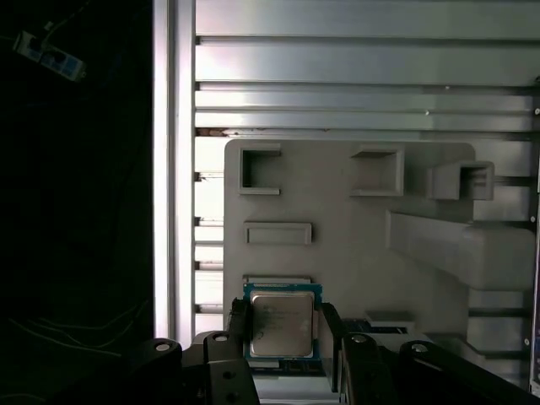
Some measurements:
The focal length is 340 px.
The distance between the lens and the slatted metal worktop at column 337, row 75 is 291 mm.
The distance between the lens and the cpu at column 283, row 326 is 157 mm.
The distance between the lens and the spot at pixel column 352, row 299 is 294 mm.
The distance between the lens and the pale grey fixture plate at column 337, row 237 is 291 mm.
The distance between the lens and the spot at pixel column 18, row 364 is 1177 mm.
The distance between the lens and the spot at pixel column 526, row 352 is 302 mm.
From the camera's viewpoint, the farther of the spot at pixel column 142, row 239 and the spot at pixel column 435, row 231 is the spot at pixel column 142, row 239.
